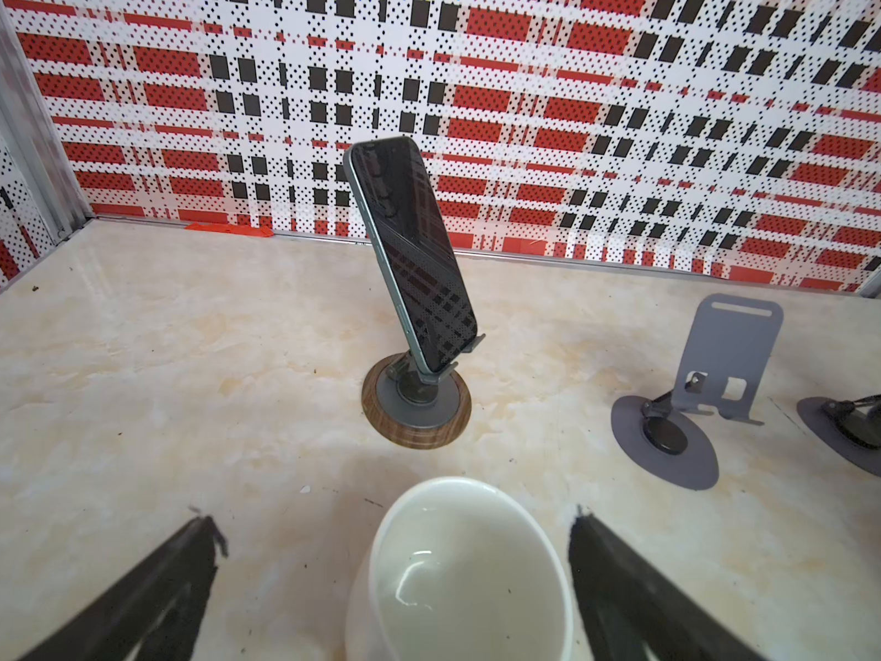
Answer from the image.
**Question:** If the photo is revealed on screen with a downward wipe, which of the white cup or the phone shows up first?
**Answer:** The phone

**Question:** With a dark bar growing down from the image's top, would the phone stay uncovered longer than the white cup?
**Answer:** No

